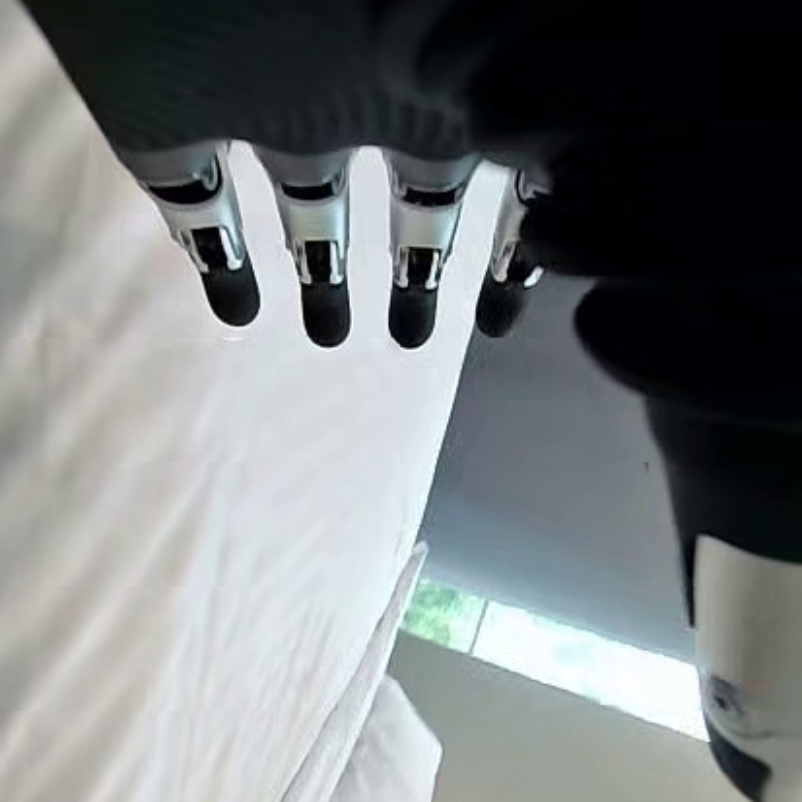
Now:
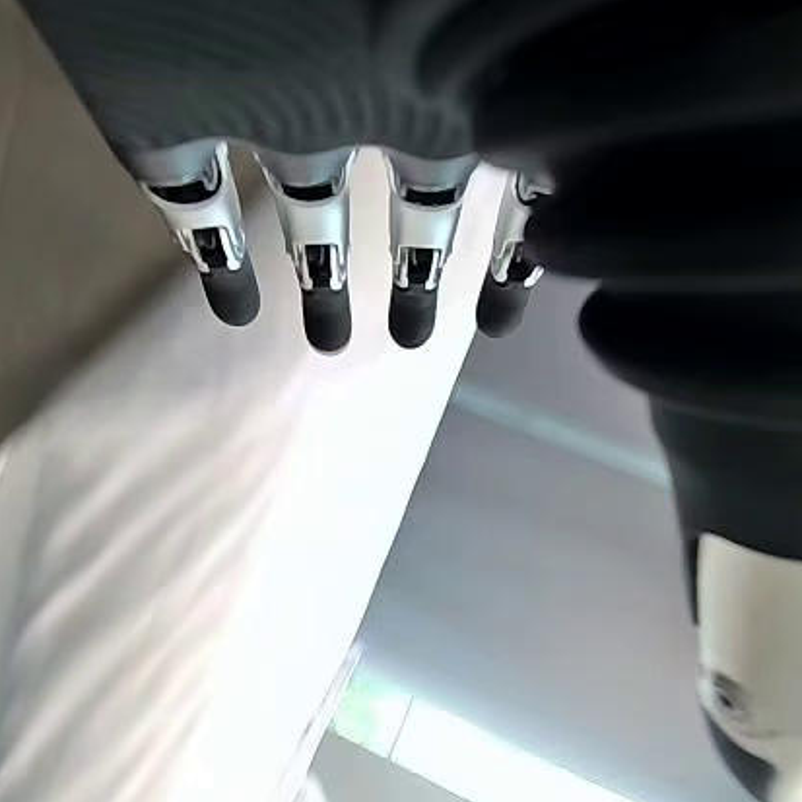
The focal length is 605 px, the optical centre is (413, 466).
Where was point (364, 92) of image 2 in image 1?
on the gripper
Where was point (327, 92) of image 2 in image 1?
on the gripper
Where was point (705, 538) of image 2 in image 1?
on the gripper
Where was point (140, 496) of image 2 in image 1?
out of view
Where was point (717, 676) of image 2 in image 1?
on the gripper
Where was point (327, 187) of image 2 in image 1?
on the gripper
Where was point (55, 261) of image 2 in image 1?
out of view
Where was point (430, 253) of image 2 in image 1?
on the gripper
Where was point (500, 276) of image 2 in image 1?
on the gripper
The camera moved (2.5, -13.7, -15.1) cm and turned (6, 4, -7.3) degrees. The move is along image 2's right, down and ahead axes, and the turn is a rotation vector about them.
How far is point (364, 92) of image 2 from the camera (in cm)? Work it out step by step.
In image 1: it moves with the camera, so can't triangulate
Estimated depth ≈ 6.6 cm
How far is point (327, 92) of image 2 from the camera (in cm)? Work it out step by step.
In image 1: it moves with the camera, so can't triangulate
Estimated depth ≈ 6.7 cm
